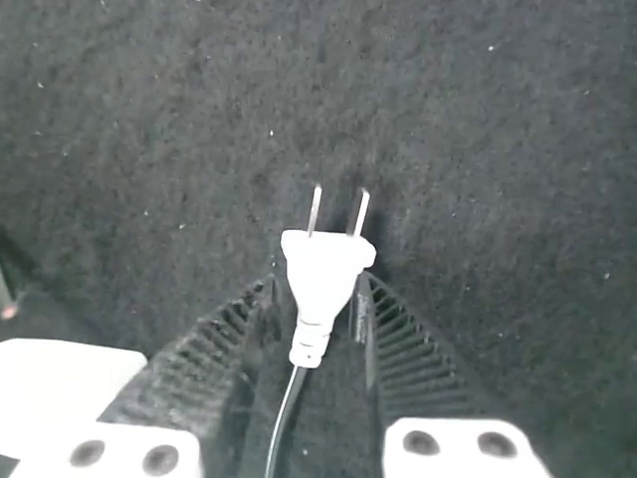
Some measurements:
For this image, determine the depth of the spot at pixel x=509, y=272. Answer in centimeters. approx. 12.6 cm
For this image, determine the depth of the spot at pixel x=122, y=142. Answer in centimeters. approx. 13.6 cm
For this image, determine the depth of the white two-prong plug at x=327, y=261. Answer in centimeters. approx. 11.9 cm
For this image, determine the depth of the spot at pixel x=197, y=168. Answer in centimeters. approx. 13.4 cm
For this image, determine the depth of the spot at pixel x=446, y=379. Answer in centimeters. approx. 8.8 cm
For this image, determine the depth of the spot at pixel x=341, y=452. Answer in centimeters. approx. 13.5 cm
